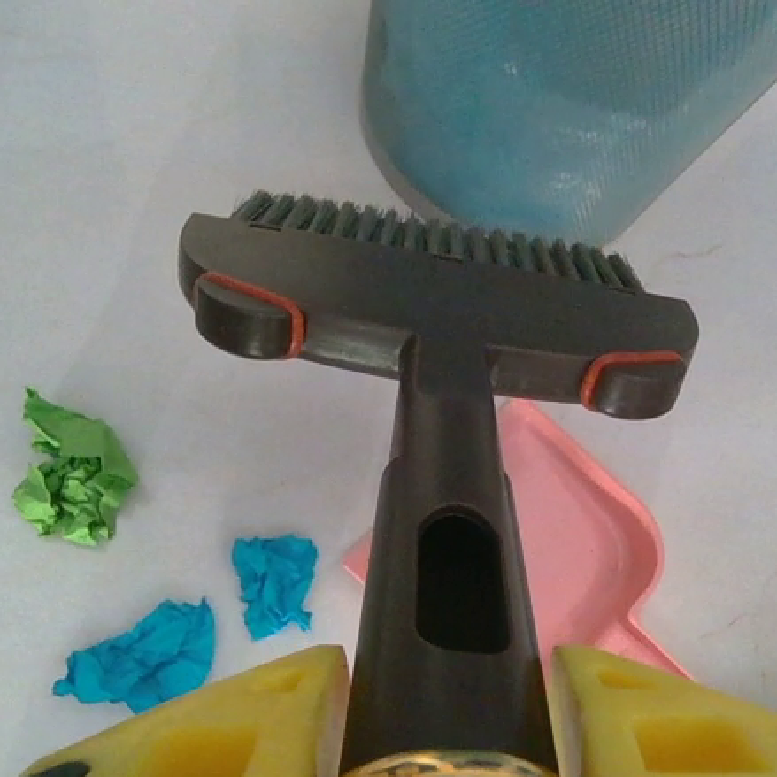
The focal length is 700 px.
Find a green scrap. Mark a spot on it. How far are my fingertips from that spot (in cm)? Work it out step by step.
Where the fingertips would meet: pixel (451, 682), depth ≈ 9.4 cm
Green scrap: pixel (71, 496), depth ≈ 31.9 cm
Forward = object depth − fingertip depth = 31.9 − 9.4 = 22.5 cm
Right of the fingertips ≈ -17.1 cm
Down from the fingertips ≈ -0.1 cm
Distance = √(forward² + right² + down²) = √(22.5² + (-17.1)² + (-0.1)²) = 28.3 cm
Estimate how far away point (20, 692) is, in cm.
30.3
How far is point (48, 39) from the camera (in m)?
0.413
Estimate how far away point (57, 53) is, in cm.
41.1
